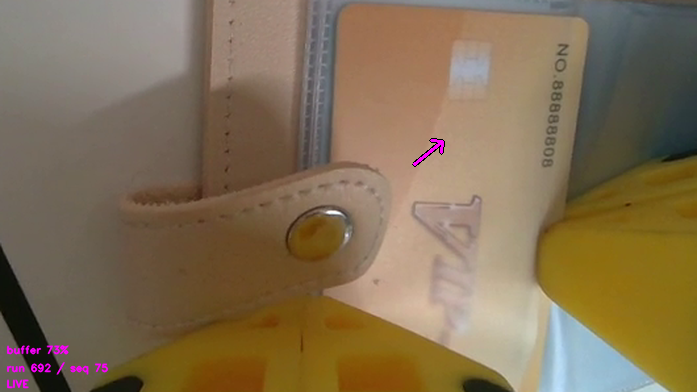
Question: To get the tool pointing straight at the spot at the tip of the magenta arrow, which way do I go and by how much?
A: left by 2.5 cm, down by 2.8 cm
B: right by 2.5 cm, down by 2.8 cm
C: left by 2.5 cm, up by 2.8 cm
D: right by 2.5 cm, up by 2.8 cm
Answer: D

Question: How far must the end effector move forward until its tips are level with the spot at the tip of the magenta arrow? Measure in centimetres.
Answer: 1.5 cm.

